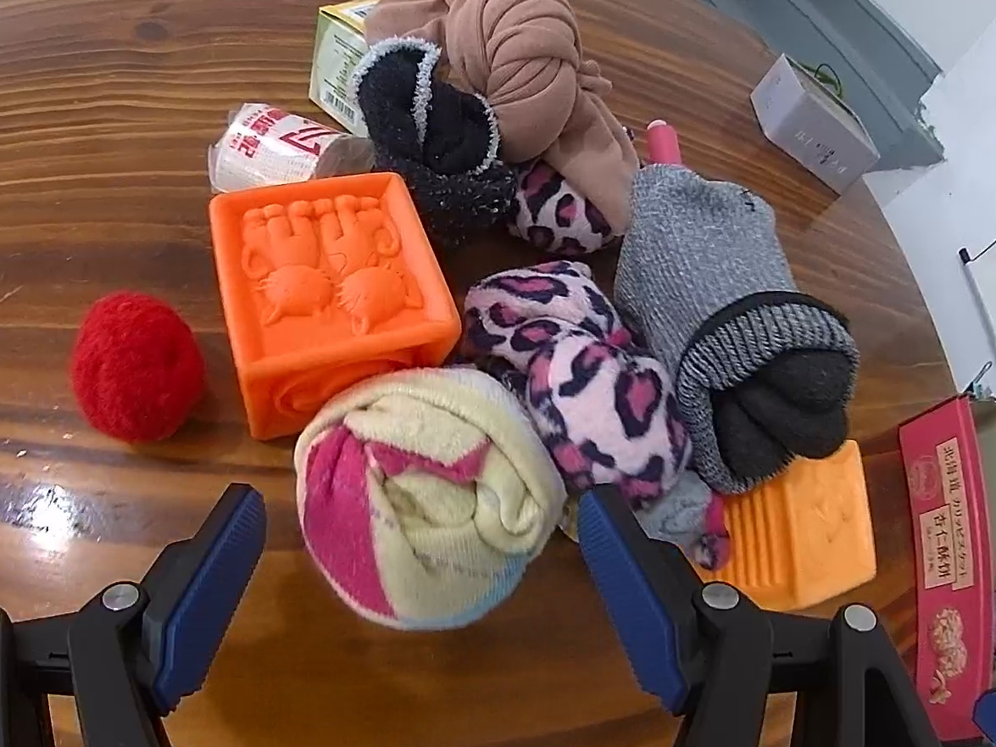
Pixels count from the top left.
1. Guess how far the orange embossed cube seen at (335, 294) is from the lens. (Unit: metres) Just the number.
0.123
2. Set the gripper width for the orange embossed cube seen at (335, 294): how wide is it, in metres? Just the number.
0.053
